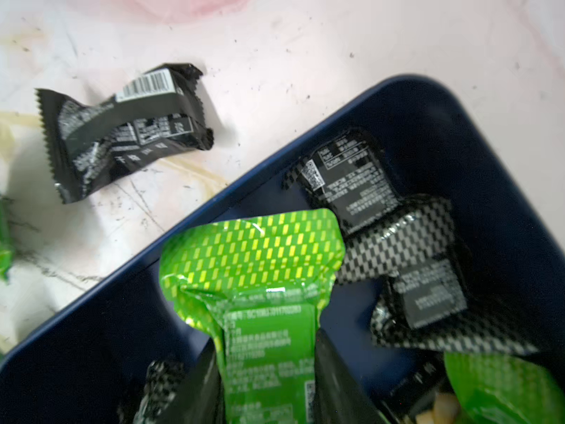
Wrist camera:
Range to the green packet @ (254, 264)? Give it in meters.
0.083 meters.
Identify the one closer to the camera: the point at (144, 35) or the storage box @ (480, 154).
The storage box @ (480, 154).
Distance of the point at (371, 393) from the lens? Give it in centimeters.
13.6 centimeters.
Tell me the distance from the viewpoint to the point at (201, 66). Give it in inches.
5.4 inches.
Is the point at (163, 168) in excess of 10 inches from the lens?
No.
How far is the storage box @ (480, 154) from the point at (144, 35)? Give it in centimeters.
17.7 centimeters.
